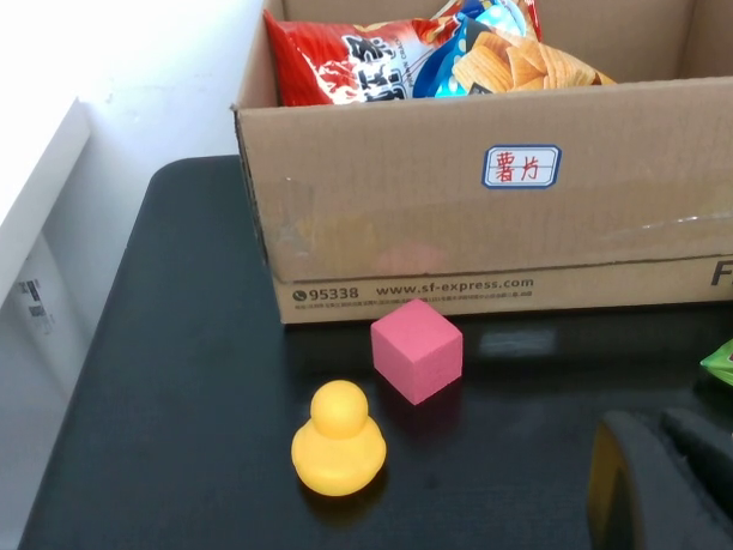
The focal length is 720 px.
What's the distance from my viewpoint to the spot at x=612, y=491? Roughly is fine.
I'd say 4 inches.

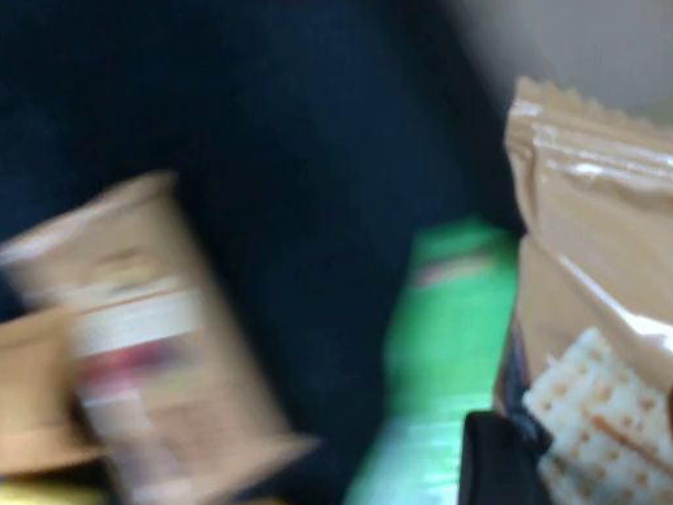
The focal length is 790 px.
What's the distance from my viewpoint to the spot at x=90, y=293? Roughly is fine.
I'd say 13 inches.

